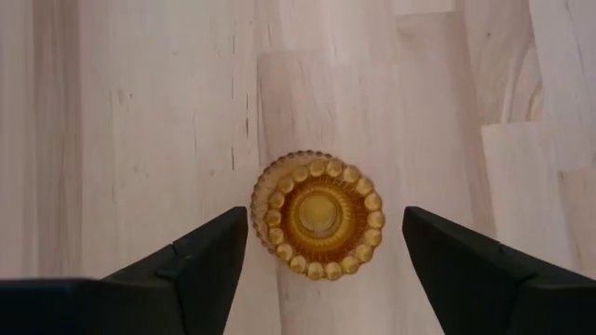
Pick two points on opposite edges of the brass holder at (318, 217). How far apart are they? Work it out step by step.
Actual size ≈ 3.7 cm
Edges: (280, 259), (356, 168)
Size in the image = √((356 - 280)² + (259 - 168)²) = 119 px
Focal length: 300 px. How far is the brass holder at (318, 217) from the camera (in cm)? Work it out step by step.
Depth = focal length · actual size / size in the image = 300 · 3.7 / 119 = 9.3 cm
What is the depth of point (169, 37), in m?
0.191
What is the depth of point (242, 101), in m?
0.189
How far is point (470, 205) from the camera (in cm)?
18.9
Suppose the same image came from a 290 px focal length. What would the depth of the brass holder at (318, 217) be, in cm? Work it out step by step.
Depth = focal length · actual size / size in the image = 290 · 3.7 / 119 = 9.0 cm
